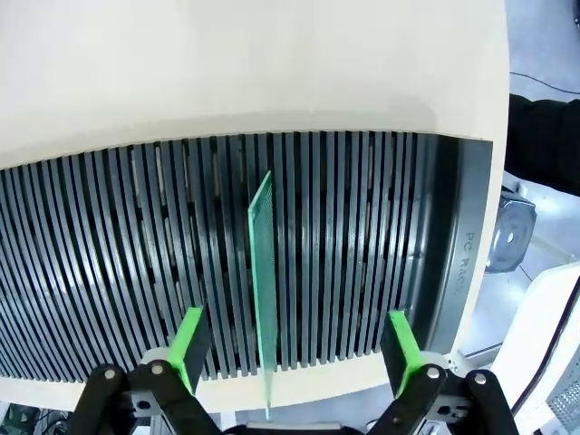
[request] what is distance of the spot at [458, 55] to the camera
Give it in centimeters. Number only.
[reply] 20.5
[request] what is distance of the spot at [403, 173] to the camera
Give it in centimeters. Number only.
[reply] 20.5
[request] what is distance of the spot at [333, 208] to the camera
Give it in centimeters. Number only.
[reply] 20.1
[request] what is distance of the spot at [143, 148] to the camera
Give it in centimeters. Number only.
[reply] 16.9
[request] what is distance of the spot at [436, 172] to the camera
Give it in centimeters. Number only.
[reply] 20.5
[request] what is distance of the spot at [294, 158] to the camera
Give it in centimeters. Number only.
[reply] 18.8
